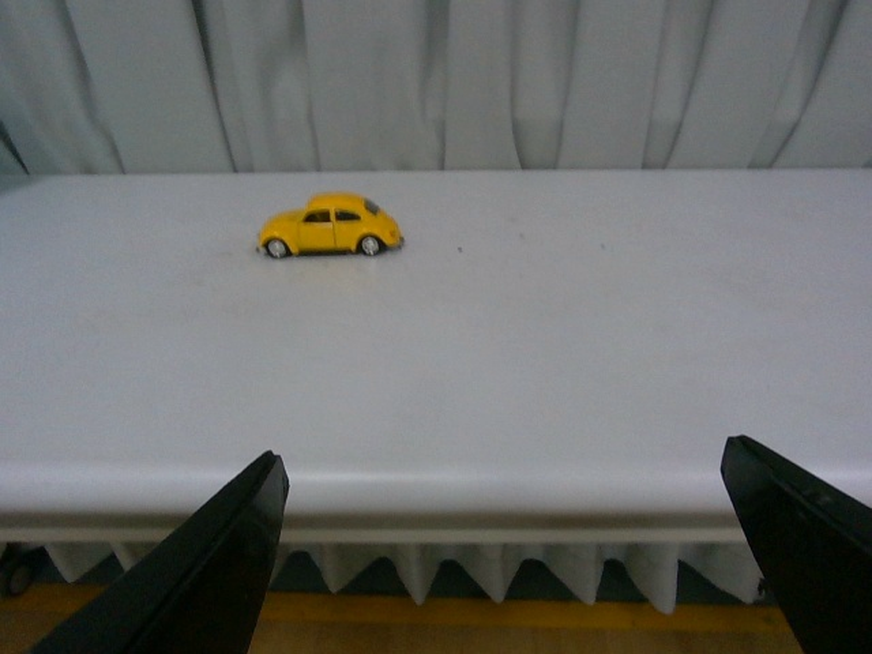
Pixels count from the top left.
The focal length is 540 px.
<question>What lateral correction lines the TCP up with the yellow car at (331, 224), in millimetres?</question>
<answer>100 millimetres to the left.</answer>
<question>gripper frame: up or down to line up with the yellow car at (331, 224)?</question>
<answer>Down.</answer>
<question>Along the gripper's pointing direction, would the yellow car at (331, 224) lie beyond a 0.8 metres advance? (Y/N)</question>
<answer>N</answer>
